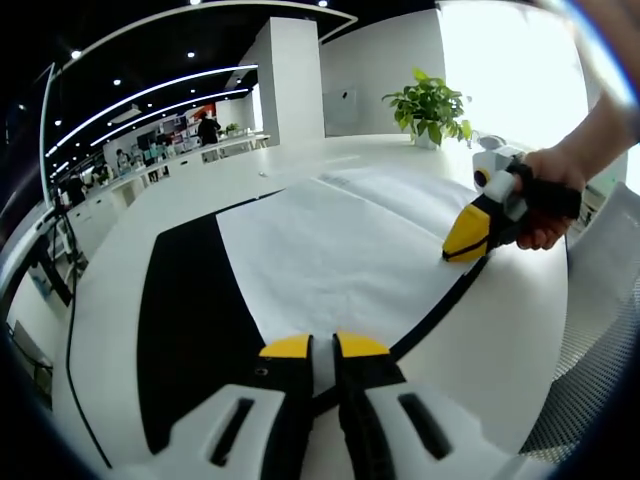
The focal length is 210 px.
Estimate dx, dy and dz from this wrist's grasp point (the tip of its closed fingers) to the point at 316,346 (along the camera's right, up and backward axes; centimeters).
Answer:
(-0.7, -0.6, 0.0)

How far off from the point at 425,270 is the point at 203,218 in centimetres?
31.2

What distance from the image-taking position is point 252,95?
206.69 inches

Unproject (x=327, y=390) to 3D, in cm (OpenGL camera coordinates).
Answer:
(0.3, -8.1, -9.2)

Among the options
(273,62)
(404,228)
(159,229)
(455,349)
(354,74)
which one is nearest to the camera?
(455,349)

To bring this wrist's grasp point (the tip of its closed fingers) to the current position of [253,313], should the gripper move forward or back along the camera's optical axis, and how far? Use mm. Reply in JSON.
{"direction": "forward", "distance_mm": 25}

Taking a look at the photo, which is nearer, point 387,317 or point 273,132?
point 387,317

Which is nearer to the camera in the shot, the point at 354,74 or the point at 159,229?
the point at 159,229

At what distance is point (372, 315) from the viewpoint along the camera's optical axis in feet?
0.429

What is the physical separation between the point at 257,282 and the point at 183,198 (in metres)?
0.393

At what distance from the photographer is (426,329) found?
11.8 cm

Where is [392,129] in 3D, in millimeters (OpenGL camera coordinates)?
(970, 1533, -2527)

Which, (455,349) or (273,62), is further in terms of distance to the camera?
(273,62)

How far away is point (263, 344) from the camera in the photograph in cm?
12.0

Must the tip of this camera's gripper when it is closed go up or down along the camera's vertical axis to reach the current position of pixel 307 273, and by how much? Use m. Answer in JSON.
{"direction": "up", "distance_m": 0.031}

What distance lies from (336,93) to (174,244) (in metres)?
3.637

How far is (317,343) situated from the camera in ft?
0.386

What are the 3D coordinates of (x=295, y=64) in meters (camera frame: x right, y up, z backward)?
(-0.365, 2.360, -2.089)

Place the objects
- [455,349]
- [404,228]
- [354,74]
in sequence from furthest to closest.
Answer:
[354,74] > [404,228] > [455,349]

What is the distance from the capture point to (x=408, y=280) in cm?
15.1

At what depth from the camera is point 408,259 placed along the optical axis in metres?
0.170

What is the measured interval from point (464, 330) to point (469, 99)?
3.311 ft

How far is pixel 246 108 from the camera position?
5.450 metres

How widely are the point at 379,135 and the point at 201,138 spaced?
389.6 centimetres

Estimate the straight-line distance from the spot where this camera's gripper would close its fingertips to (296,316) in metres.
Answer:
0.031

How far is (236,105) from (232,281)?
713.1 cm

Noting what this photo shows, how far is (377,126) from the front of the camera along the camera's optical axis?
2.705 m
